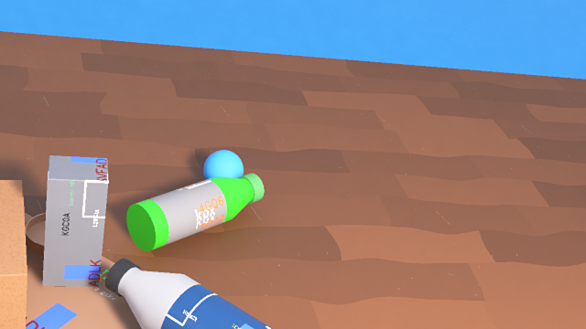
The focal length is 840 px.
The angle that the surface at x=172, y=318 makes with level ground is 55°.
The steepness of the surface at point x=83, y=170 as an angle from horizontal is 0°.
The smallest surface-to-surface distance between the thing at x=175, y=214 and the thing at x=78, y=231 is 4.4 centimeters.
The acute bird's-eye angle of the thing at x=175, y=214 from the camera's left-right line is 44°.
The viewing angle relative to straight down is 59°.
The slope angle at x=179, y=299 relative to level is 23°.
